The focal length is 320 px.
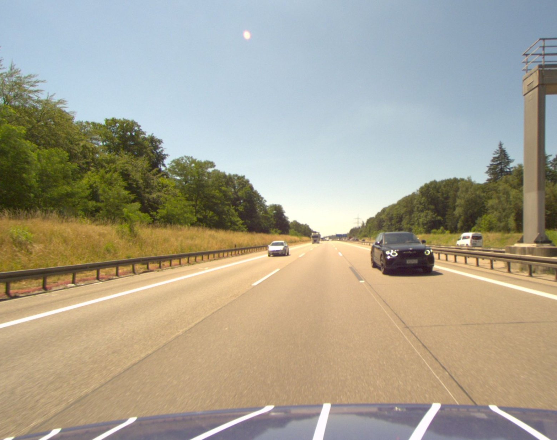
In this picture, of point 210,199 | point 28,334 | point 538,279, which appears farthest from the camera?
point 210,199

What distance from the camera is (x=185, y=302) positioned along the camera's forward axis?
30.9 feet

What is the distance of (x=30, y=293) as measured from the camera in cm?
1223

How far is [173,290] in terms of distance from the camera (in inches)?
475

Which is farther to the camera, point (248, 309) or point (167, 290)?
point (167, 290)

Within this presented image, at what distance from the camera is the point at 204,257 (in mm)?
27512

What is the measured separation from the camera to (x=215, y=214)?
230 feet

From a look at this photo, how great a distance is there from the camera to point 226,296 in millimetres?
9944

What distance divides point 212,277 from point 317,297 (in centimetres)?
757

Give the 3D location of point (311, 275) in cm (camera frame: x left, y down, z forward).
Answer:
(-160, 251, 1437)

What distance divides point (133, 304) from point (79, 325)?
7.17 ft

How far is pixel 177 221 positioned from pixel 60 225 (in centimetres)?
2933

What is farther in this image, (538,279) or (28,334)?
(538,279)

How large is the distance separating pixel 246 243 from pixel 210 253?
748 inches

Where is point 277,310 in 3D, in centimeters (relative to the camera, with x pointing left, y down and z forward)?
(-2, 214, 756)

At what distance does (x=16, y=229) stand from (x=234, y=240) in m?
25.8

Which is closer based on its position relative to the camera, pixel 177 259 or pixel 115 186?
pixel 177 259

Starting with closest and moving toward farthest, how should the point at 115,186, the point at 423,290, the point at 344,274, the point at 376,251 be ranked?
the point at 423,290
the point at 344,274
the point at 376,251
the point at 115,186

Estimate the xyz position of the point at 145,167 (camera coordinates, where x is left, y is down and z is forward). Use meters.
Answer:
(19.78, -7.85, 54.32)

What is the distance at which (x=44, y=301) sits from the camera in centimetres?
1114

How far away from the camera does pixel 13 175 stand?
24009mm

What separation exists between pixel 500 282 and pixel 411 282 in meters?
2.83

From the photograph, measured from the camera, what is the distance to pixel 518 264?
9.90 meters
